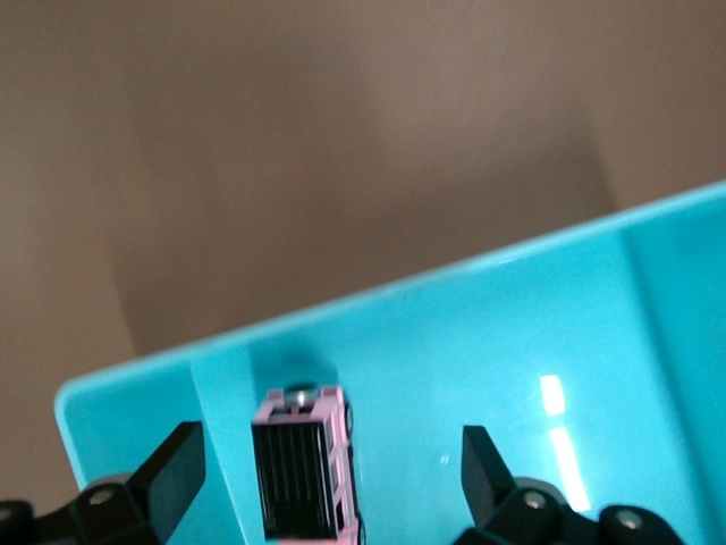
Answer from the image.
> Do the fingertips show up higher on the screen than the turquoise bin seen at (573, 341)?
no
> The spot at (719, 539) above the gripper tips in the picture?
no
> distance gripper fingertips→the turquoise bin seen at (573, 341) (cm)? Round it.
~18 cm
